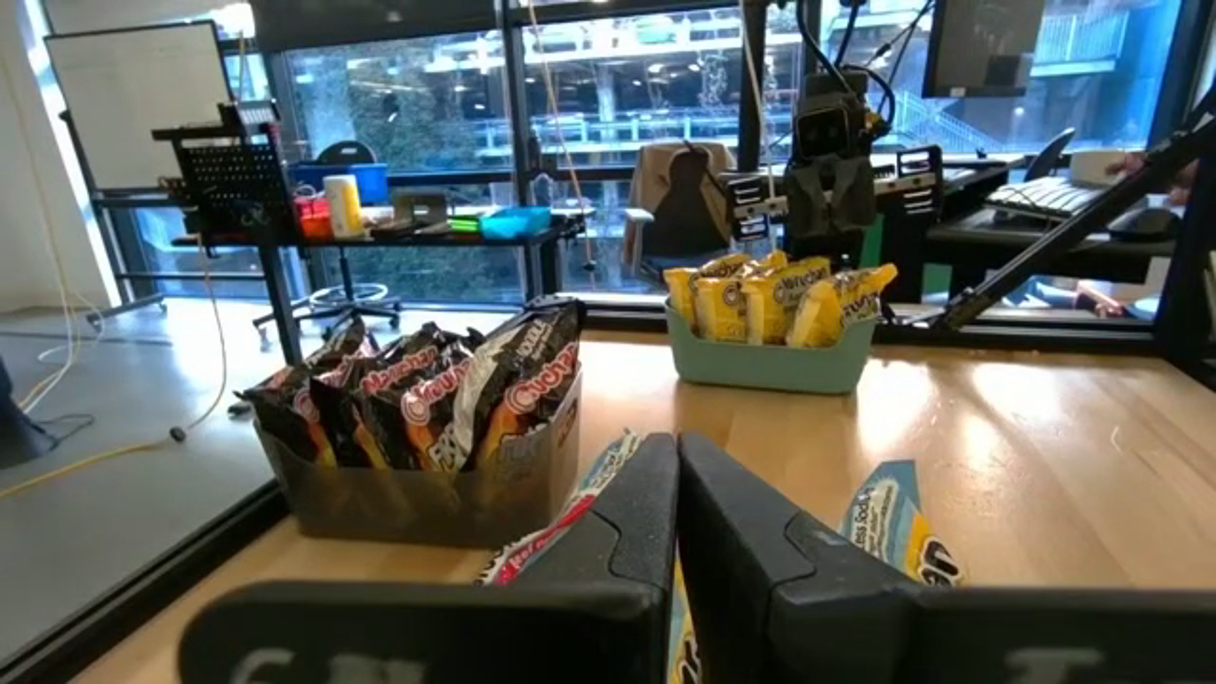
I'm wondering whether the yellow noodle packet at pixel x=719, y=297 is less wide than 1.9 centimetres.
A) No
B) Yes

A

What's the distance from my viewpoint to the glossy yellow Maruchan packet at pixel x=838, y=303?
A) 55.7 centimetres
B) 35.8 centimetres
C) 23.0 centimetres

A

